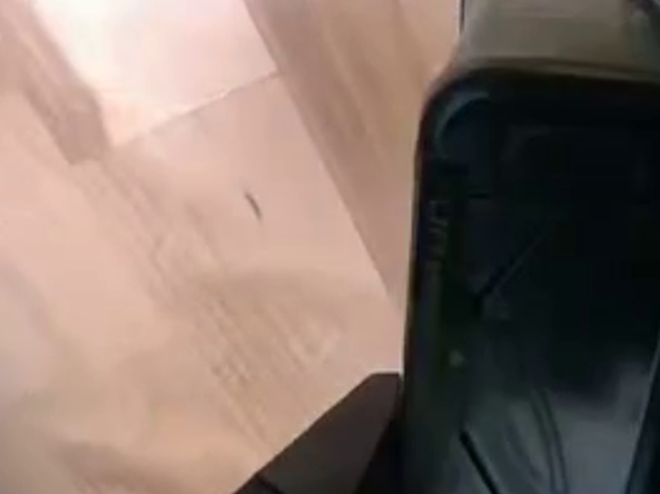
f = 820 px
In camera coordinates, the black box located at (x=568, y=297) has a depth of 75 mm.
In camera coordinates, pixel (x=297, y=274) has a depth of 172 mm.
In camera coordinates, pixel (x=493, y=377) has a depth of 80 mm.
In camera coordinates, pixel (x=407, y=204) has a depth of 162 mm.
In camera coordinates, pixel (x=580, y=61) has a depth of 70 mm.
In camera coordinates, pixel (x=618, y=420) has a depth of 78 mm.
